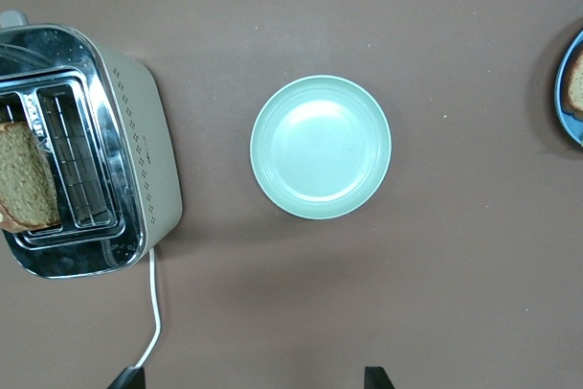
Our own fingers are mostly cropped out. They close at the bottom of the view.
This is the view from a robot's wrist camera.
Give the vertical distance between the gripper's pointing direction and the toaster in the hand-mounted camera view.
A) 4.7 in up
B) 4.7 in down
A
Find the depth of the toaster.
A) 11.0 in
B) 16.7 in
B
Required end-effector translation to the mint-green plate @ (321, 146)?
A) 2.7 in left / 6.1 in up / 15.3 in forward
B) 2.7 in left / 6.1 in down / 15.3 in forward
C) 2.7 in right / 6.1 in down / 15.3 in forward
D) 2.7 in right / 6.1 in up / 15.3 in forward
D
